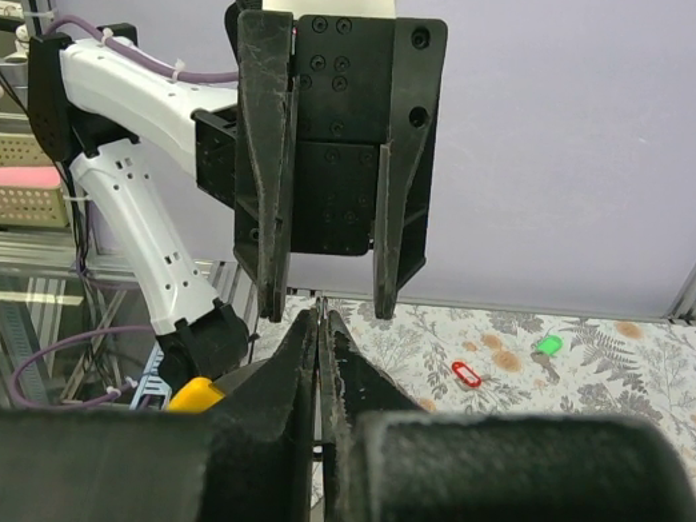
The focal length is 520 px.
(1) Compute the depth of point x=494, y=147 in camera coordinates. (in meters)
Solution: 0.764
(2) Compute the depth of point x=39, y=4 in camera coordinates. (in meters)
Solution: 0.631
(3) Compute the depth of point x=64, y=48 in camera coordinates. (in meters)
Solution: 0.421
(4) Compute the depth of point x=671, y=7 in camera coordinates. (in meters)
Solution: 0.661
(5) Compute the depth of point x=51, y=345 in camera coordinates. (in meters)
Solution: 0.679
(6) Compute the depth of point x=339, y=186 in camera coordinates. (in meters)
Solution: 0.225
